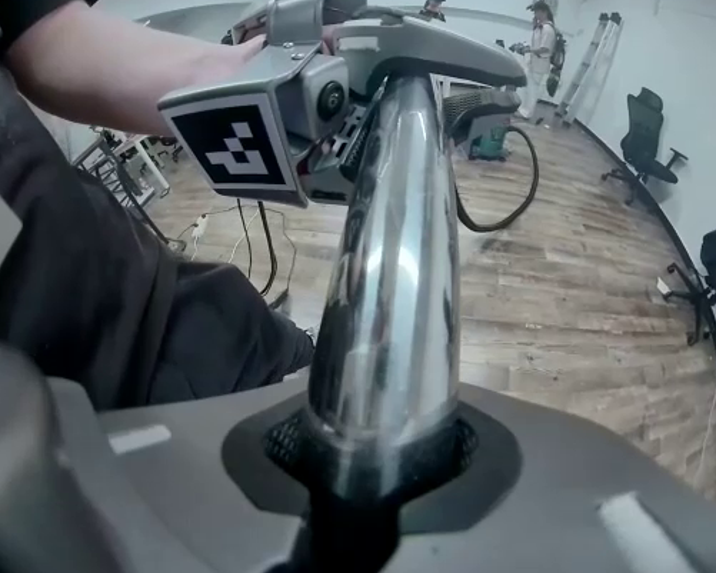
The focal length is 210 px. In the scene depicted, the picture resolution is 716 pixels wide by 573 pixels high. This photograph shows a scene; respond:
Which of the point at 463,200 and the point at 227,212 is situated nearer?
the point at 463,200

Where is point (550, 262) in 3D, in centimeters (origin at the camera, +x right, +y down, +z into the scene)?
(106.6, -11.7, 92.6)

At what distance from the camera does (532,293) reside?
2.848 ft

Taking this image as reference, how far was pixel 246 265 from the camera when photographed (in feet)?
3.936

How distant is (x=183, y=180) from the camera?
6.475 ft

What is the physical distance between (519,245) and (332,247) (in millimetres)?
1064

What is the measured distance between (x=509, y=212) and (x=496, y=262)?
18.13 inches

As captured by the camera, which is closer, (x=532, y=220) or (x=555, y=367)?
(x=555, y=367)

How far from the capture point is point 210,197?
64.81 inches

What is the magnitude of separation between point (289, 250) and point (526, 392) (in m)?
1.344

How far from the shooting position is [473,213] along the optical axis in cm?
117.7

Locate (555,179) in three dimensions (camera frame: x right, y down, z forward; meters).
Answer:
(1.651, -0.880, 1.254)

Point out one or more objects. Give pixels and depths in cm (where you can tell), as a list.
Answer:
- hose (535, 183): 124.0 cm
- tube (390, 283)

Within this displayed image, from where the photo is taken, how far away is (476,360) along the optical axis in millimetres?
784

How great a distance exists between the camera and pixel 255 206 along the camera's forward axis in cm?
146.6

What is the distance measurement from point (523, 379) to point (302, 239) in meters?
1.306

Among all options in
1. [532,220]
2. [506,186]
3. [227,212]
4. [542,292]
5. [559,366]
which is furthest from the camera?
[227,212]

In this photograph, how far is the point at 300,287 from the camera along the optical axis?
3.523 feet
